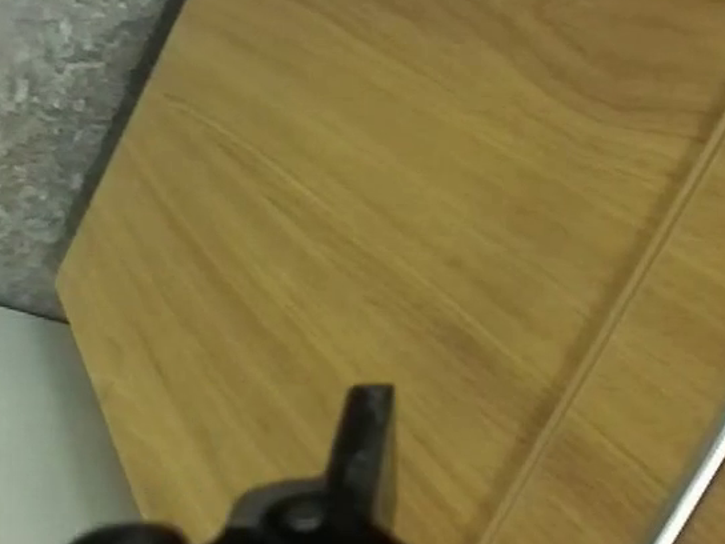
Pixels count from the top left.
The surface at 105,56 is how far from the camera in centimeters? About 98.4 cm.
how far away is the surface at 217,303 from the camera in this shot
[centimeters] About 58.2 cm.
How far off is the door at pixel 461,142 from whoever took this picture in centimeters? About 41.0 cm.
